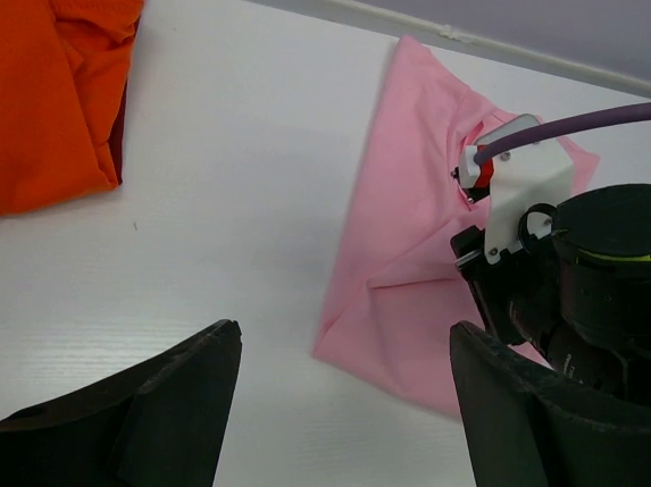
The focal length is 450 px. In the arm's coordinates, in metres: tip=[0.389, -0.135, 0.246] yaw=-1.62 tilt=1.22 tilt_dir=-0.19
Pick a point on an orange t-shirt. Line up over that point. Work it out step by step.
Orange t-shirt: pixel (63, 50)
Spot straight below the gripper: (261, 380)
Error right in the picture: about -0.159 m
Error up in the picture: about 0.219 m
Picture right, in the arm's axes = (cos(yaw), sin(yaw)) = (cos(-1.62), sin(-1.62)) = (-0.049, -0.999)
Picture up, in the arm's axes = (-sin(yaw), cos(yaw)) = (0.999, -0.049)
Move = error right * picture right + error up * picture up = -0.159 * (-0.049, -0.999) + 0.219 * (0.999, -0.049) = (0.227, 0.148) m
Goal = tip + move = (0.389, -0.135) + (0.227, 0.148) = (0.616, 0.013) m
Length of the move = sqrt(0.227^2 + 0.148^2) = 0.271 m
Lined up before the move (within 0.02 m)? 0.271 >= 0.02, so no
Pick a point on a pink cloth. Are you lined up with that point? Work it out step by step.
Pink cloth: pixel (397, 292)
Spot straight below the gripper: (261, 380)
Error right in the picture: about 0.117 m
Error up in the picture: about 0.081 m
Picture right, in the arm's axes = (cos(yaw), sin(yaw)) = (cos(-1.62), sin(-1.62)) = (-0.049, -0.999)
Picture up, in the arm's axes = (-sin(yaw), cos(yaw)) = (0.999, -0.049)
Move = error right * picture right + error up * picture up = 0.117 * (-0.049, -0.999) + 0.081 * (0.999, -0.049) = (0.075, -0.121) m
Goal = tip + move = (0.389, -0.135) + (0.075, -0.121) = (0.464, -0.256) m
Length of the move = sqrt(0.075^2 + (-0.121)^2) = 0.142 m
Lined up (within 0.02 m)? 0.142 >= 0.02, so no
